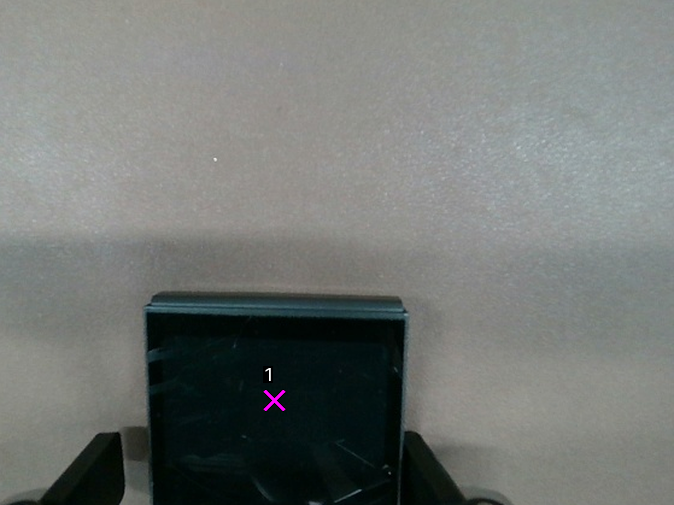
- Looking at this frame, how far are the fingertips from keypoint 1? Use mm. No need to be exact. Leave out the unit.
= 42
